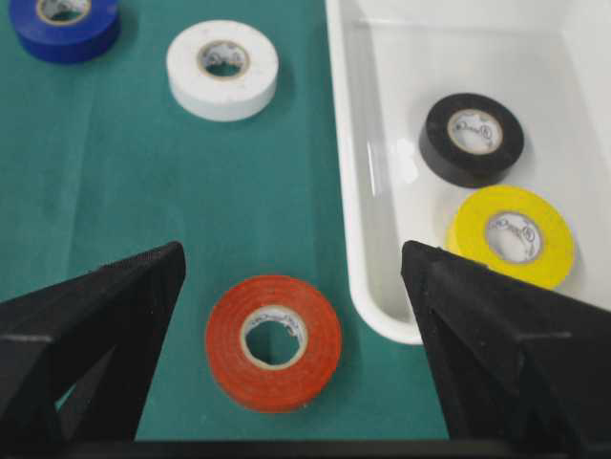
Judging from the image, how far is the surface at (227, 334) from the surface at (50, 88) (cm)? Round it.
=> The distance is about 22 cm.
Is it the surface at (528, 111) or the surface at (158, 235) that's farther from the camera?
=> The surface at (528, 111), it's more distant.
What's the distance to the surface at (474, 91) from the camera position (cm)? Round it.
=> It's about 45 cm away.
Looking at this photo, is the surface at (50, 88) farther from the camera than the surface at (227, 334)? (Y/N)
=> Y
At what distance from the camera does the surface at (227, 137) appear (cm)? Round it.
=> The camera is 41 cm from the surface at (227, 137).
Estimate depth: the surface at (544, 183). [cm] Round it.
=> Its depth is about 42 cm.
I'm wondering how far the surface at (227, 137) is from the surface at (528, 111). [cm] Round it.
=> It comes to 22 cm.
